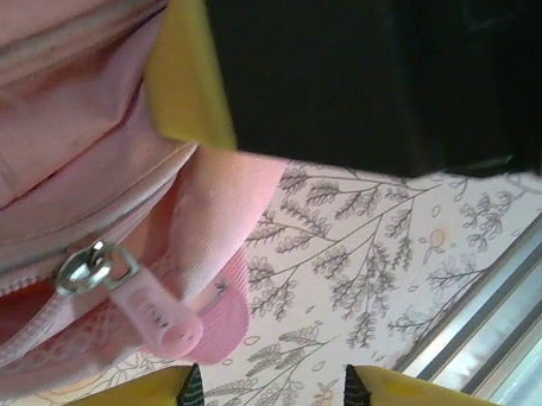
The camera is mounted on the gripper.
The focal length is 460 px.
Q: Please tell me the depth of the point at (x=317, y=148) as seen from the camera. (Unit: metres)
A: Its depth is about 0.078m.
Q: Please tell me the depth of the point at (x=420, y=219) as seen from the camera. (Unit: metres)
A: Its depth is about 0.226m.
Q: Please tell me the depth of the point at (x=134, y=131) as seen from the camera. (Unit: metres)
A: Its depth is about 0.121m.
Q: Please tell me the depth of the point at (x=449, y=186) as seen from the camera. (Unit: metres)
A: Its depth is about 0.233m.
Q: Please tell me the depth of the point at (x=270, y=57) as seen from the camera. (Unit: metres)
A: Its depth is about 0.079m.
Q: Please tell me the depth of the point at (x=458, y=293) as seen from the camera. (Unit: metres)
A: Its depth is about 0.240m.
